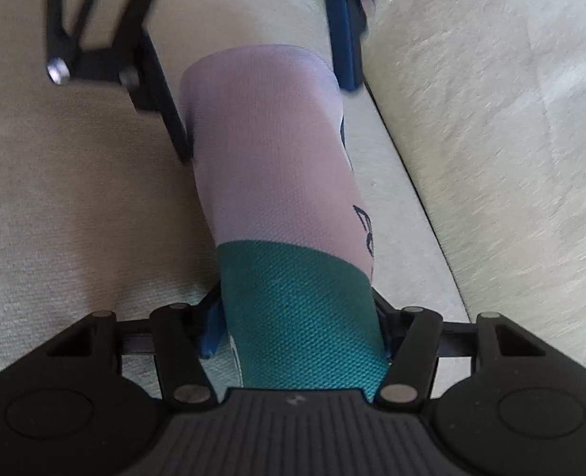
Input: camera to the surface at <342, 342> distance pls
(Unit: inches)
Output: The surface at <342, 342> sits about 3.8 inches away.
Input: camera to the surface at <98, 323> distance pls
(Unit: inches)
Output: The surface at <98, 323> sits about 3.2 inches away.
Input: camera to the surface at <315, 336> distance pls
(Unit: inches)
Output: The surface at <315, 336> sits about 3.8 inches away.
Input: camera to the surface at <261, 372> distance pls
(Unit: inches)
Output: The surface at <261, 372> sits about 3.8 inches away.
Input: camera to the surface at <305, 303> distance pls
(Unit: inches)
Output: The surface at <305, 303> sits about 3.9 inches away.
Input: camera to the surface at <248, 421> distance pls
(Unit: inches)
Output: The surface at <248, 421> sits about 2.1 inches away.
